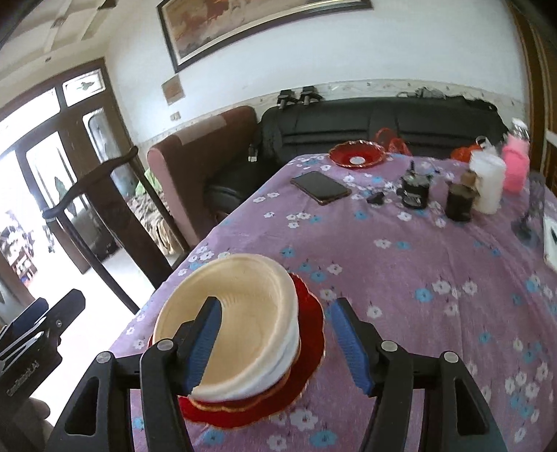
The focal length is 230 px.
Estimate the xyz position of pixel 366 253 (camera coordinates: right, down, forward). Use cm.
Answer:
(12.9, 3.9, 31.1)

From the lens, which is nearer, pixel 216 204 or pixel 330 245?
pixel 330 245

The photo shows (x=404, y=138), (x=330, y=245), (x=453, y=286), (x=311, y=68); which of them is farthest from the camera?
(x=311, y=68)

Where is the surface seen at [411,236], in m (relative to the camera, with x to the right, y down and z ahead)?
(0.212, 0.013, 0.314)

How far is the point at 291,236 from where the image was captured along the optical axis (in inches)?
15.02

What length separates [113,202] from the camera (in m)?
0.619

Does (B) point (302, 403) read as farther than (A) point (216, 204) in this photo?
No

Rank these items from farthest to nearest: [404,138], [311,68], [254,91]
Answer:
[254,91] > [311,68] > [404,138]

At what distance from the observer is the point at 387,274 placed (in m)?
0.270

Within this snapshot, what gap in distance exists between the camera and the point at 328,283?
28.5 centimetres

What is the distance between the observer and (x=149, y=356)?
60 mm

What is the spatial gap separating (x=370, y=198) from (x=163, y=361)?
0.429 meters

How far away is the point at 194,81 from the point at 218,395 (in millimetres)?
2407

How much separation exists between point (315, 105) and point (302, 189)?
1.188m

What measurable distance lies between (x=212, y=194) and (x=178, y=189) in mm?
233

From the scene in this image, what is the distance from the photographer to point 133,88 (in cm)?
204.2

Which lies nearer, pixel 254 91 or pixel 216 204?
pixel 216 204

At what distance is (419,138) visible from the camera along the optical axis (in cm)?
110.9

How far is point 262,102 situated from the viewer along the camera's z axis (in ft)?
5.566

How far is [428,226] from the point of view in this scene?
320 mm

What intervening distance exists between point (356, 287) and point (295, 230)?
0.162 m

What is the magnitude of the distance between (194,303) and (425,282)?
0.939 ft

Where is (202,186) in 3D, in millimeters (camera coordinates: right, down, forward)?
(-492, -260, 1385)
